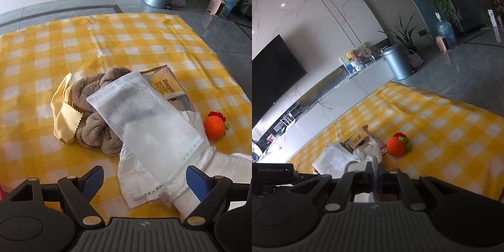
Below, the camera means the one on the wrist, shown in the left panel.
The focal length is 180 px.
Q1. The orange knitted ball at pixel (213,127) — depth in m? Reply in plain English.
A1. Estimated at 0.258 m.

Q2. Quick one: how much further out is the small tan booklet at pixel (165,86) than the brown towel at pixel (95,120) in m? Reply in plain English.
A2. By about 0.066 m.

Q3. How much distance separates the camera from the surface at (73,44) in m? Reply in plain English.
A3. It's about 0.324 m away.

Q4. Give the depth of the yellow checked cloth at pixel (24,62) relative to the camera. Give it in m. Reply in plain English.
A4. The depth is 0.284 m.

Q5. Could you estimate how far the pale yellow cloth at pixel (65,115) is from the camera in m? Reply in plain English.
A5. 0.227 m from the camera.

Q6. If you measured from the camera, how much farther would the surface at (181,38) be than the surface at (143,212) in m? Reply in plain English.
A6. The surface at (181,38) sits 0.195 m further back.

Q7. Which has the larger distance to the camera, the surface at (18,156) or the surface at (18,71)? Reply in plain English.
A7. The more distant is the surface at (18,71).

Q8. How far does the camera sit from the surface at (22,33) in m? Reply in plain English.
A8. 0.322 m from the camera.

